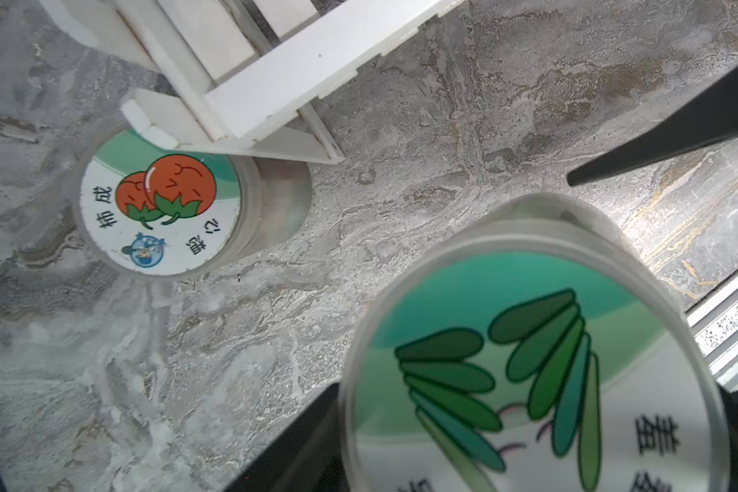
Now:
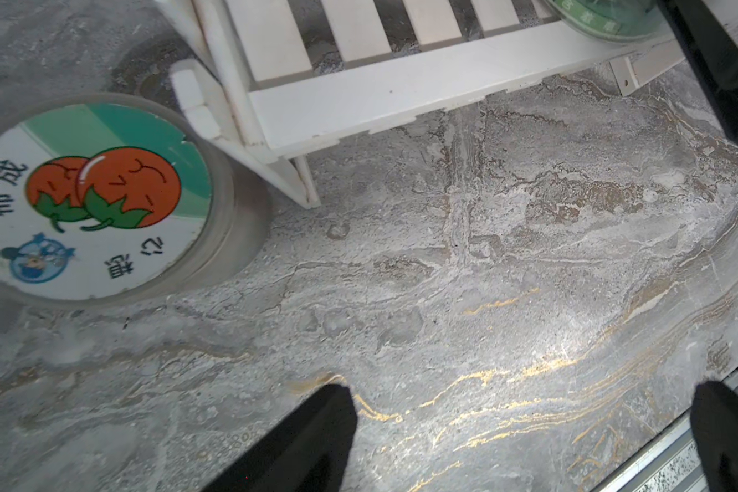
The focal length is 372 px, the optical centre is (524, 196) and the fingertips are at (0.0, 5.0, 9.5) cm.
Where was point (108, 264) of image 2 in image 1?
[188, 244]
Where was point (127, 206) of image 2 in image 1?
[184, 200]
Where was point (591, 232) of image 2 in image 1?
[606, 122]
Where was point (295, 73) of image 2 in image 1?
[241, 63]
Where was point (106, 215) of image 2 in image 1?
[173, 210]
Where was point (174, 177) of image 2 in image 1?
[206, 171]
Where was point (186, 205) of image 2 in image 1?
[222, 190]
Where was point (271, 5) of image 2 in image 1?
[202, 5]
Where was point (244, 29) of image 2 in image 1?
[189, 36]
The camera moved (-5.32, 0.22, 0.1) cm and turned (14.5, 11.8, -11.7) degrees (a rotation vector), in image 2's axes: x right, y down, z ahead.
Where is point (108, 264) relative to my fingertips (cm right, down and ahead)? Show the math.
Same point in image 1: (188, 244)
Lens distortion: small
Without the rotation = (188, 244) rotated by (-14.5, -11.8, 11.7) degrees = (-26, 268)
Shift in x = -26 - 108 = -134 px
Pixels from centre = -26 - 524 = -550 px
Depth = (focal length × move right - pixels from centre × move ahead) / shift = (372 × (-5.32) - (-550) × 0.1) / (-134) = (-1979.04 - (-55)) / (-134) = -1924.04 / (-134) = 14.4 cm
Right of the camera = (x - centre x) × depth / focal length = (108 - 524) × 14.4 / 372 = -16.1 cm
Down from the camera = (y - centre y) × depth / focal length = (264 - 196) × 14.4 / 372 = 2.6 cm
Offset = (right, down, depth) - fingertips = (-16.1, 2.6, 14.4) - (0.0, 5.0, 9.5) = (-16.1, -2.4, 4.9) cm
Would closing now pinch that exact spot? no
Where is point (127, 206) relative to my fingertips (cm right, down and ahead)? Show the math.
Same point in image 1: (184, 200)
Lens distortion: small
Without the rotation = (184, 200) rotated by (-14.5, -11.8, 11.7) degrees = (0, 211)
Shift in x = 0 - 127 = -127 px
Pixels from centre = 0 - 524 = -524 px
Depth = (focal length × move right - pixels from centre × move ahead) / shift = (372 × (-5.32) - (-524) × 0.1) / (-127) = (-1979.04 - (-52.4)) / (-127) = -1926.64 / (-127) = 15.2 cm
Right of the camera = (x - centre x) × depth / focal length = (127 - 524) × 15.2 / 372 = -16.2 cm
Down from the camera = (y - centre y) × depth / focal length = (206 - 196) × 15.2 / 372 = 0.4 cm
Offset = (right, down, depth) - fingertips = (-16.2, 0.4, 15.2) - (0.0, 5.0, 9.5) = (-16.2, -4.6, 5.7) cm
Would closing now pinch that exact spot? no
